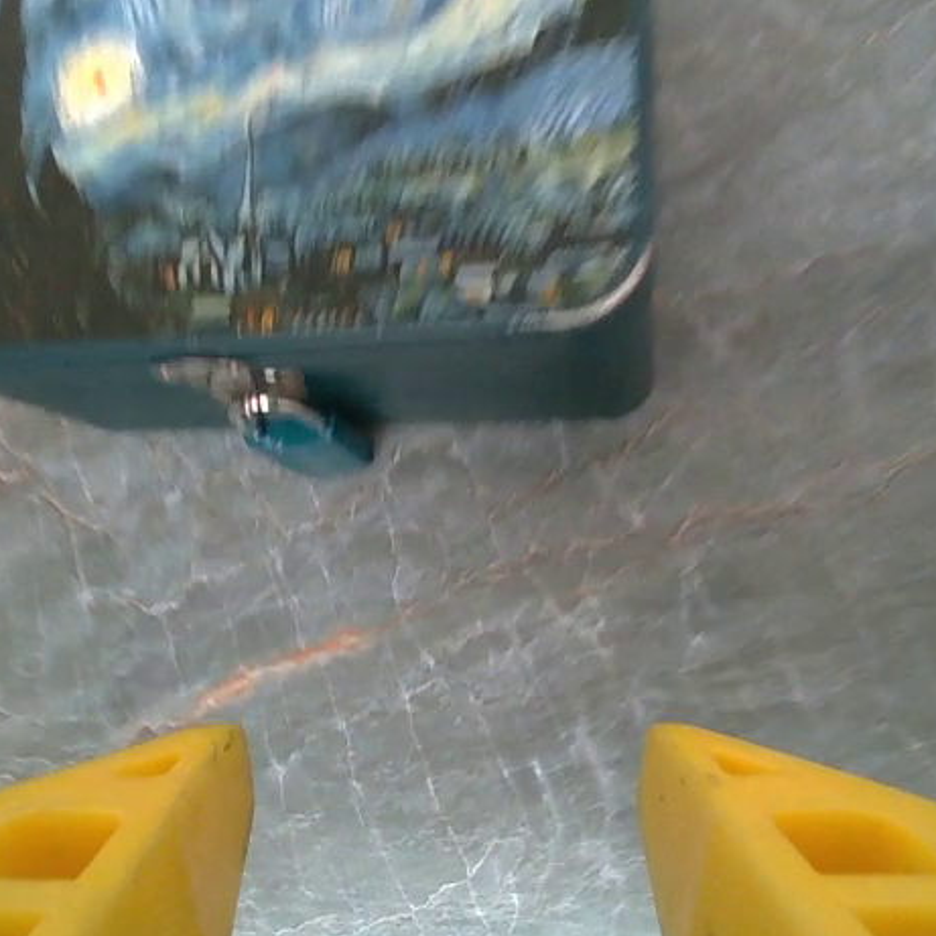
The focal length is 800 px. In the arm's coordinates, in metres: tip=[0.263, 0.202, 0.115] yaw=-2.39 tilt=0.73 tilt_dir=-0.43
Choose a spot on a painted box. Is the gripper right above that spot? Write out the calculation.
Painted box: at (273, 165)
Spot straight below the gripper: (582, 695)
Offset right in the picture: about -0.043 m
Offset up in the picture: about 0.100 m
Picture right, in the arm's axes = (cos(yaw), sin(yaw)) = (cos(-2.39), sin(-2.39)) = (-0.731, -0.683)
Picture up, in the arm's axes = (-sin(yaw), cos(yaw)) = (0.683, -0.731)
Move = offset right * picture right + offset up * picture up = -0.043 * (-0.731, -0.683) + 0.100 * (0.683, -0.731) = (0.100, -0.044) m
New position = tip + move = (0.263, 0.202) + (0.100, -0.044) = (0.363, 0.158) m
Distance to move = sqrt(0.100^2 + (-0.044)^2) = 0.109 m
Lined up (within 0.02 m)? 0.109 >= 0.02, so no
